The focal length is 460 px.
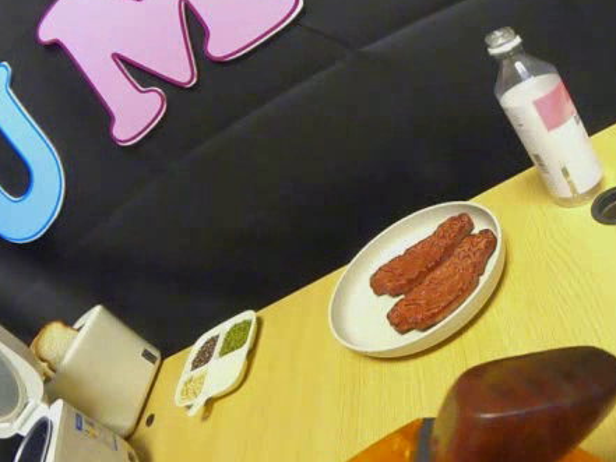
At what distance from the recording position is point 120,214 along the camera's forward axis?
0.71 m

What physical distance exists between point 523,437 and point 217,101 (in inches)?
24.12

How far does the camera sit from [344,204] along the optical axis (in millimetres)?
657

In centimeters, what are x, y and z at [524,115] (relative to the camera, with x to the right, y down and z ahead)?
(17.5, -11.2, 33.2)

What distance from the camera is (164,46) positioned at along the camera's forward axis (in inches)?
22.24

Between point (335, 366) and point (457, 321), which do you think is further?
point (335, 366)

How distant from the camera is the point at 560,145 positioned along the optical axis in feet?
1.09

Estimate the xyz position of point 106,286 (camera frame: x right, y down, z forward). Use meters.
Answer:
(-0.389, 0.113, 0.786)

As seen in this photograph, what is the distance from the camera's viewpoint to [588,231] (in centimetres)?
32.3

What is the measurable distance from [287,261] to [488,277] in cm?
42.2

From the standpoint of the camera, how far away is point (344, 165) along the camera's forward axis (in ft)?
2.06

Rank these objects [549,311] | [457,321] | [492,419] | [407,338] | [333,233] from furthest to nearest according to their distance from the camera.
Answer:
[333,233] > [407,338] > [457,321] > [549,311] > [492,419]

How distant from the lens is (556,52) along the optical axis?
0.51m

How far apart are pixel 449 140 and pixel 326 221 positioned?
224 mm

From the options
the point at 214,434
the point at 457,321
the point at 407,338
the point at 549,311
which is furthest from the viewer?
the point at 214,434

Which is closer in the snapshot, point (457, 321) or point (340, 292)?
point (457, 321)

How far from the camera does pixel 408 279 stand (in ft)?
1.40

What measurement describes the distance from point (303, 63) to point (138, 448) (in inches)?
26.14

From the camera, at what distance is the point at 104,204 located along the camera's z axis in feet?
2.30

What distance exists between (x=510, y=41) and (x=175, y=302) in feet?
2.29

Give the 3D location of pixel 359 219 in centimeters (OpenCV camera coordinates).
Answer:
(7.7, -1.9, 66.8)

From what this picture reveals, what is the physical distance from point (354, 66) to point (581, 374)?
56.7 centimetres
